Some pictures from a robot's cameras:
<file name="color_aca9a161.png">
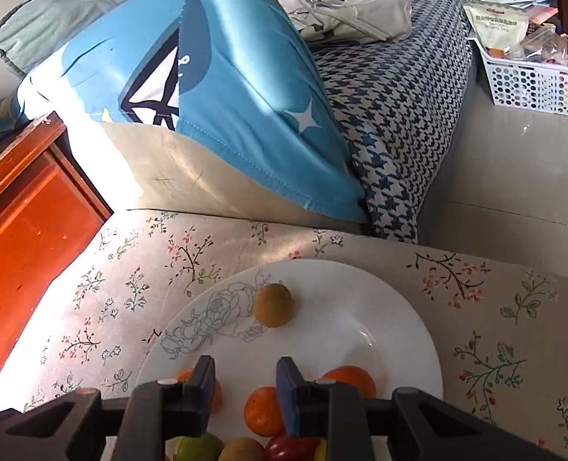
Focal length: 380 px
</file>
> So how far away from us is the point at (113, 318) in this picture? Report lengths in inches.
Depth: 12.7 inches.
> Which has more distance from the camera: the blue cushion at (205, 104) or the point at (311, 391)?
I think the blue cushion at (205, 104).
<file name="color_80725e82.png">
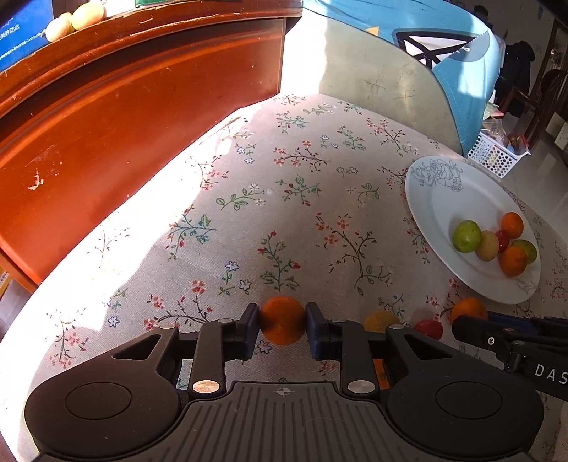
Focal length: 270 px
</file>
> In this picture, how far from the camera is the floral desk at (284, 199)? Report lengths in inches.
About 9.6 inches.
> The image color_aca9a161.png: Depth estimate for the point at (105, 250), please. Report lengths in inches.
It's 15.9 inches away.
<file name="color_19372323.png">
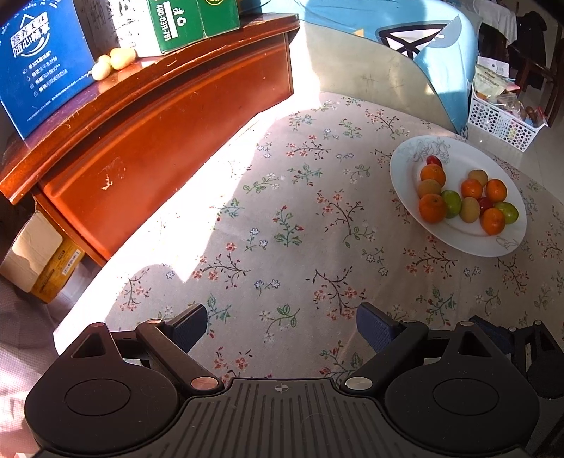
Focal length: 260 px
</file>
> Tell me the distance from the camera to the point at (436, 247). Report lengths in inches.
The point at (436, 247) sits about 9.7 inches away.
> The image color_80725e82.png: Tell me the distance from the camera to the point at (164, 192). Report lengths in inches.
It's roughly 9.4 inches from the lens.
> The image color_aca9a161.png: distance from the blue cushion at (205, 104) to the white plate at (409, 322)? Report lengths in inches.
Around 7.8 inches.
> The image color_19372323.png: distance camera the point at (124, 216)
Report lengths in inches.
I'd say 11.2 inches.
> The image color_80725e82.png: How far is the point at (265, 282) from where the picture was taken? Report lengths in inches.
Roughly 7.6 inches from the viewpoint.
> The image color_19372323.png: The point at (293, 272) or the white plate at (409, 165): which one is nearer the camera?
The closer one is the point at (293, 272).
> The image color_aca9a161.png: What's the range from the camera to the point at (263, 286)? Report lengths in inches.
10.1 inches from the camera.
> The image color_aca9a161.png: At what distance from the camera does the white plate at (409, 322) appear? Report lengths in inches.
I'd say 8.3 inches.
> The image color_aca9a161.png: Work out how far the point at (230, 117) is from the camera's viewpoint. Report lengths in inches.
10.1 inches or so.
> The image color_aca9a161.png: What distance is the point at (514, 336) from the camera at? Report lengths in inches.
About 7.5 inches.
